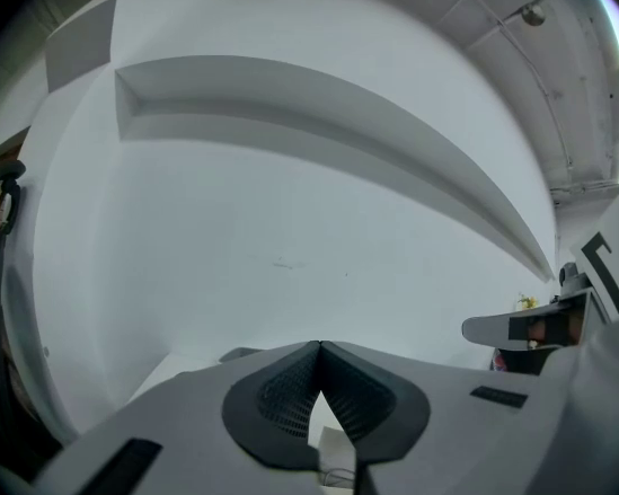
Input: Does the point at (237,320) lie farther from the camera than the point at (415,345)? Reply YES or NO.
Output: NO.
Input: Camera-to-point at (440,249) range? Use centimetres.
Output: Approximately 47.4 centimetres.
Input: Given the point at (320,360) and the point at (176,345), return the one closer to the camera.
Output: The point at (320,360).
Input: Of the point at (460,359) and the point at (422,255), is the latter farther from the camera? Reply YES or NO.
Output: NO.
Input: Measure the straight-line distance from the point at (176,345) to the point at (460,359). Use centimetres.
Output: Approximately 111.0 centimetres.
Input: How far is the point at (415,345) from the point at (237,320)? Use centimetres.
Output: Approximately 56.2 centimetres.
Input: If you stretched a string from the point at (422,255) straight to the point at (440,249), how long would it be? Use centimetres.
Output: Approximately 9.2 centimetres.
